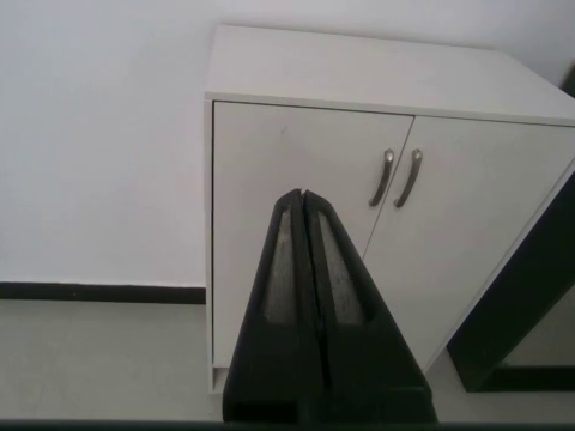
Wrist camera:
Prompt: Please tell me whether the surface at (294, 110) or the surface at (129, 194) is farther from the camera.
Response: the surface at (129, 194)

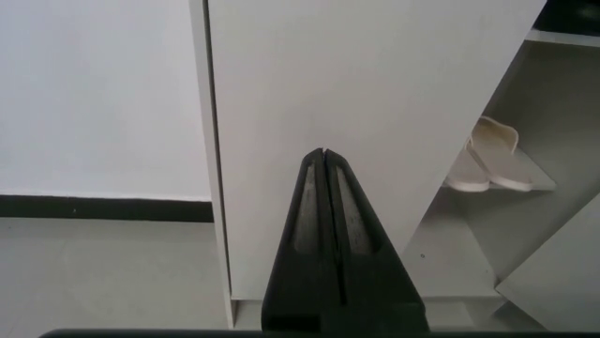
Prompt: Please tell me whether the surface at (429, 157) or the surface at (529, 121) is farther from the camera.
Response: the surface at (529, 121)

